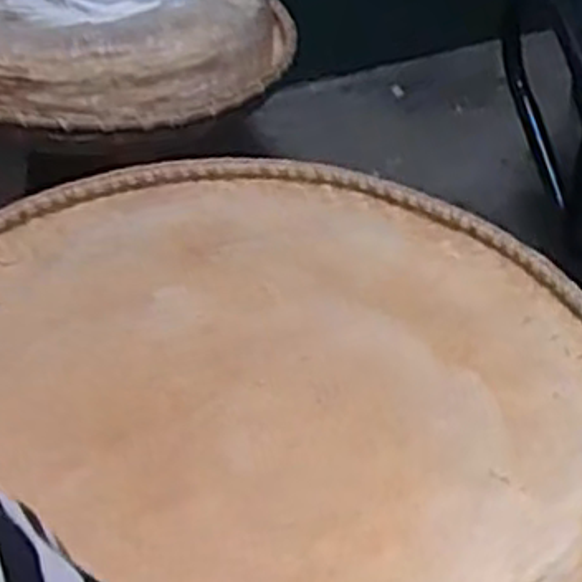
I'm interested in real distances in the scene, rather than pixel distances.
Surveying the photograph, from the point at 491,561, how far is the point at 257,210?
2.009 feet

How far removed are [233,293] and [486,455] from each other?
0.371 metres

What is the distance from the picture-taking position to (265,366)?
1.139 metres

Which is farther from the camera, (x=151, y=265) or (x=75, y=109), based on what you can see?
(x=75, y=109)

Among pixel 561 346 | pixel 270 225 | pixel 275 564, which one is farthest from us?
pixel 270 225

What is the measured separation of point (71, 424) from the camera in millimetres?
1023

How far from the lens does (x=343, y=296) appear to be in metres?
1.237

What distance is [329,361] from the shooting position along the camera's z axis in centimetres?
115.3

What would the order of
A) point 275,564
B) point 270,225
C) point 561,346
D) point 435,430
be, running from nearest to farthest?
1. point 275,564
2. point 435,430
3. point 561,346
4. point 270,225

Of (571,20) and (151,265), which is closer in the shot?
(151,265)

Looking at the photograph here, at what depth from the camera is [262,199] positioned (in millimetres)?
1404

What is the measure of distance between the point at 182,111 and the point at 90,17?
0.236m

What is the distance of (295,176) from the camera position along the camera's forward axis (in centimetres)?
141.3

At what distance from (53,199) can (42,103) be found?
22.7 centimetres

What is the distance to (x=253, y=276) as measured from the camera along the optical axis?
1275 mm

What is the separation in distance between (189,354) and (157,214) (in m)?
0.295

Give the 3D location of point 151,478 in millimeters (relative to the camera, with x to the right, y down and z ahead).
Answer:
(-135, 181, 992)

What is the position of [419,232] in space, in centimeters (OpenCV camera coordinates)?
(16.8, -7.7, 133.8)

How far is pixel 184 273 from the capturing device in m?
1.268

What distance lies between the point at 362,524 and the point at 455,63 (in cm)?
191.0

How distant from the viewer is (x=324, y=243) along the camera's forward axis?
133.7cm

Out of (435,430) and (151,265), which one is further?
(151,265)

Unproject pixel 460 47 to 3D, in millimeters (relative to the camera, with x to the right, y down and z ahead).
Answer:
(445, -640, 2678)
